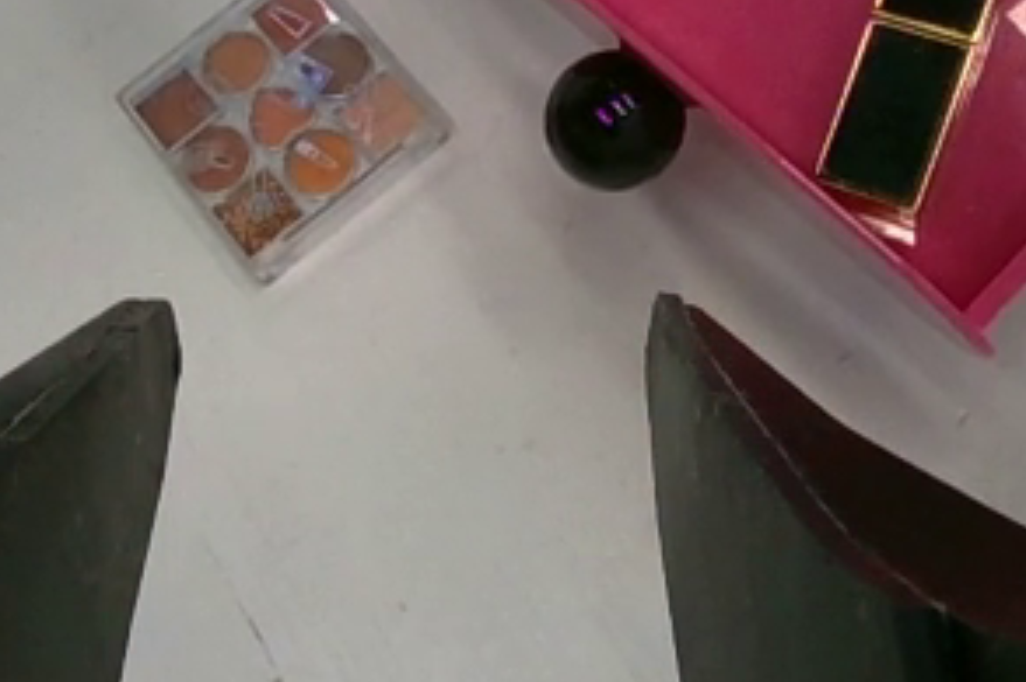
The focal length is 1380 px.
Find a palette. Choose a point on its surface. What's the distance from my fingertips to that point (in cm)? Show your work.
Where the fingertips would meet: pixel (408, 338), depth ~ 14.9 cm
Palette: pixel (281, 113), depth ~ 38.0 cm
Forward = object depth - fingertip depth = 38.0 - 14.9 = 23.1 cm
Right of the fingertips ~ -4.5 cm
Down from the fingertips ~ -3.6 cm
Total distance = sqrt(forward**2 + right**2 + down**2) = sqrt(23.1**2 + (-4.5)**2 + (-3.6)**2) = 23.8 cm
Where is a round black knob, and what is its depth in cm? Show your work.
Position in the image: (611, 113)
Edges: (562, 74), (659, 170)
Apparent size = sqrt((659 - 562)**2 + (170 - 74)**2) = 136 px
Real size ~ 2.9 cm
Distance = focal length * real size / apparent size = 1380 * 2.9 / 136 = 29.4 cm
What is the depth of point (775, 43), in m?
0.31
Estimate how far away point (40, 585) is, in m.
0.10
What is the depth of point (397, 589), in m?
0.33
